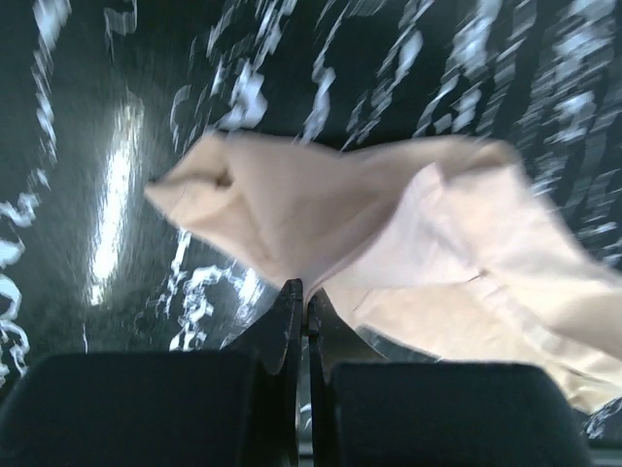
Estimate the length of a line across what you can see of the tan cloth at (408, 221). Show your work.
Actual size ≈ 17.9 cm
Endpoints: (371, 327), (439, 137)
Apparent size = sqrt((439 - 371)^2 + (327 - 137)^2) = 202 px
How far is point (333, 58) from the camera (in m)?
0.28
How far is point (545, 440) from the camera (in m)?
0.03
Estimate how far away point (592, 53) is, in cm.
33.7
